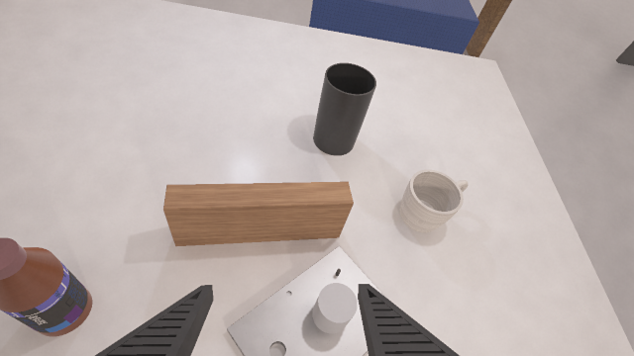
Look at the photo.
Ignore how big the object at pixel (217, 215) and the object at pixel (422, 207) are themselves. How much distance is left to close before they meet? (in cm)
9.3cm

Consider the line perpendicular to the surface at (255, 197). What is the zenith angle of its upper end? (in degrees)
0°

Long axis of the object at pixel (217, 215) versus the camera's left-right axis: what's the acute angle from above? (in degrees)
8°

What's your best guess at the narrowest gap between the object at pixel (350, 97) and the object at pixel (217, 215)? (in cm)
11.8cm

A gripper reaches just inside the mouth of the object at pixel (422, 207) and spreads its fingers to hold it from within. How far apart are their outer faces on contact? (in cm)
6.7cm

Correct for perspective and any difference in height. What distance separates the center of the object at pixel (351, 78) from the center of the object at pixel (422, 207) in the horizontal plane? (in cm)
18.6cm

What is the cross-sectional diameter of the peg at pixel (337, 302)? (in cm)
4.2cm

